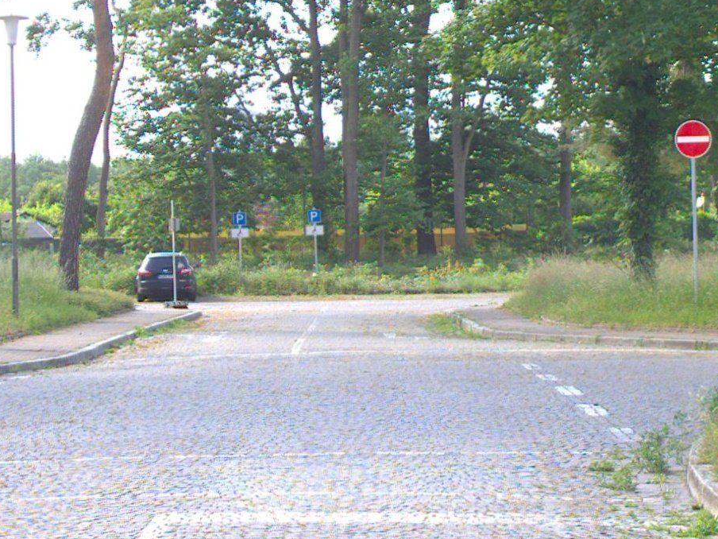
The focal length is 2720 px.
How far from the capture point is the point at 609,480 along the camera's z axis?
17378 millimetres

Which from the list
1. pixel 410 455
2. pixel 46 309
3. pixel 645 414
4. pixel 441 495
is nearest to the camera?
pixel 441 495

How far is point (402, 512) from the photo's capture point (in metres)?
15.3

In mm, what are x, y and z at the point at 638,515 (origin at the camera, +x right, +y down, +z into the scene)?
(1597, 1396, 15529)

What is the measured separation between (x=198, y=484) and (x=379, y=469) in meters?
1.58

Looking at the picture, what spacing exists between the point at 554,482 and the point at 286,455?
258cm

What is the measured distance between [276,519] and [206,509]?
656mm

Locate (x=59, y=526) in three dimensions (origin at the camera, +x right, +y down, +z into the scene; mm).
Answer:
(-1617, 1380, 14720)

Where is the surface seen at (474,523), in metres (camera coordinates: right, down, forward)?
(0.62, 1.37, 14.72)

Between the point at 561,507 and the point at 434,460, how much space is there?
307cm

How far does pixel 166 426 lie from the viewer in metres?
22.4

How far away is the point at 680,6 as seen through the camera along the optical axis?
45872mm

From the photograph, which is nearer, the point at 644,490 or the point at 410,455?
the point at 644,490

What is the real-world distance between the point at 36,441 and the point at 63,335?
23229 mm

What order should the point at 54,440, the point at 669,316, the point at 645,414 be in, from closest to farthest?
1. the point at 54,440
2. the point at 645,414
3. the point at 669,316

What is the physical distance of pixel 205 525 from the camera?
14578 mm

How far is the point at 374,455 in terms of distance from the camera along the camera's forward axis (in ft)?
62.4

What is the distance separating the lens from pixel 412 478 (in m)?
17.4

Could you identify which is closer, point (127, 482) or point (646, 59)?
point (127, 482)

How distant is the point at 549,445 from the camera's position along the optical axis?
19.6 metres

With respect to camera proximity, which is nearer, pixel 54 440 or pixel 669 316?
pixel 54 440

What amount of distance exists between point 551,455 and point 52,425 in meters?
5.60

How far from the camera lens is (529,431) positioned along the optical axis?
2134 centimetres
